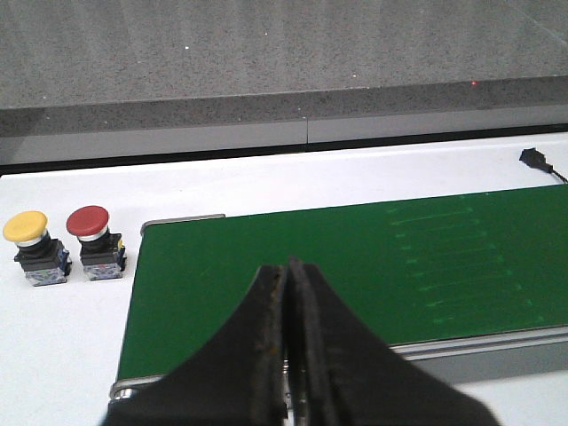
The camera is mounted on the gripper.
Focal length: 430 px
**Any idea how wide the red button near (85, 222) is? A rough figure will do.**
I'd put it at 4 cm.

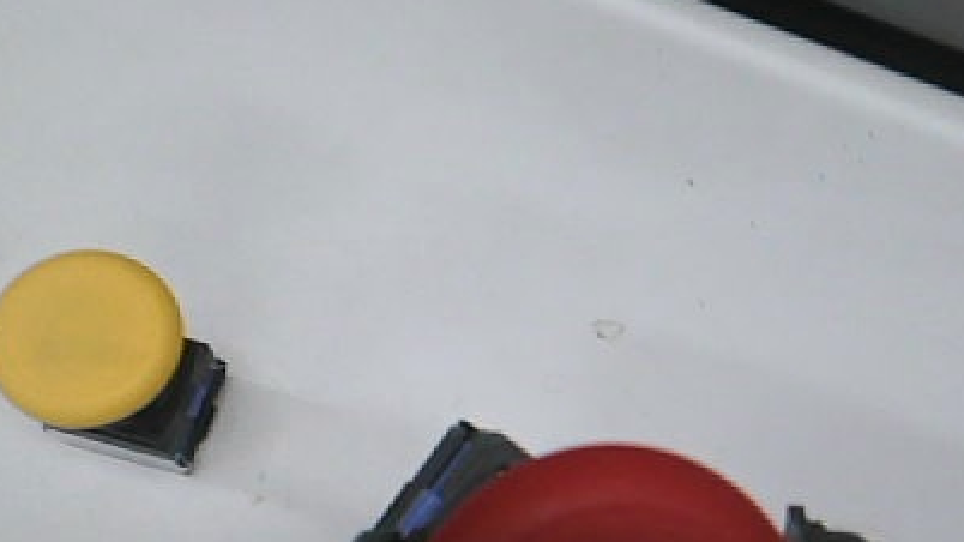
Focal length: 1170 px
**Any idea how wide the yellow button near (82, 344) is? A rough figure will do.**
I'd put it at 4 cm.

